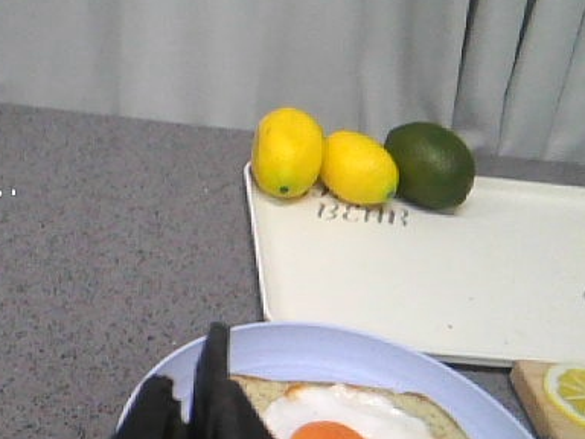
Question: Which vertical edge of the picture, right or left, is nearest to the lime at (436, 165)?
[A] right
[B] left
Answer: A

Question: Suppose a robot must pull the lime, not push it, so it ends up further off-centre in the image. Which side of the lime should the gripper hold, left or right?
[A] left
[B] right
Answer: B

